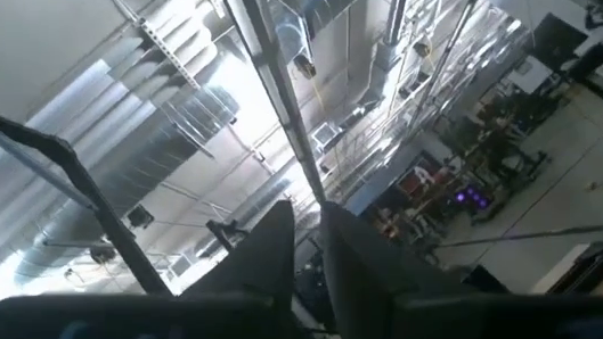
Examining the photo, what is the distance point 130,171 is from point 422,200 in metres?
3.805

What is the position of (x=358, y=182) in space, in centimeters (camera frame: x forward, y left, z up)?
(527.5, -79.5, -18.1)

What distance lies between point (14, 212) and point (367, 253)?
2.923 meters

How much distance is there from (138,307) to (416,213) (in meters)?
5.264

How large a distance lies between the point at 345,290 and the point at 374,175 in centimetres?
532.3

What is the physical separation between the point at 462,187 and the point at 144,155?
13.211 feet

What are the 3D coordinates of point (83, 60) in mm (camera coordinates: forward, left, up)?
(2003, 1249, 625)

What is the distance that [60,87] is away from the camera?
199.5 centimetres

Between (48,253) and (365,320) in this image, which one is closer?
(365,320)

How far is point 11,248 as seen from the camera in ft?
8.220

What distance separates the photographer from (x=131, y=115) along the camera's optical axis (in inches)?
92.59

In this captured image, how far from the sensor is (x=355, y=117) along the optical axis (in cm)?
471.9

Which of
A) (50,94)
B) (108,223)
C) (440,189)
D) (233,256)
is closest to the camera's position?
(233,256)

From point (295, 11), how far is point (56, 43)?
5.274 feet

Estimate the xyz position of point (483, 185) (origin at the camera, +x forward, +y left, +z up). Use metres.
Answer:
(4.883, -2.331, -0.208)

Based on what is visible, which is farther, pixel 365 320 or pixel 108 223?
pixel 108 223

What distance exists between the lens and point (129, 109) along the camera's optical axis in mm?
2316

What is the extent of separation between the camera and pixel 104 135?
231.7 centimetres

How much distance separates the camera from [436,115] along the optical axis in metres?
5.272

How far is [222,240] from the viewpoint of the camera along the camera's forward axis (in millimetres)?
2212

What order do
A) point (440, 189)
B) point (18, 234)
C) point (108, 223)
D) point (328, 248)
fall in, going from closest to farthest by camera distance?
point (328, 248) → point (108, 223) → point (18, 234) → point (440, 189)

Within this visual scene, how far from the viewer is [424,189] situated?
16.691ft

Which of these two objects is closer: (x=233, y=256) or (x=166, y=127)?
(x=233, y=256)
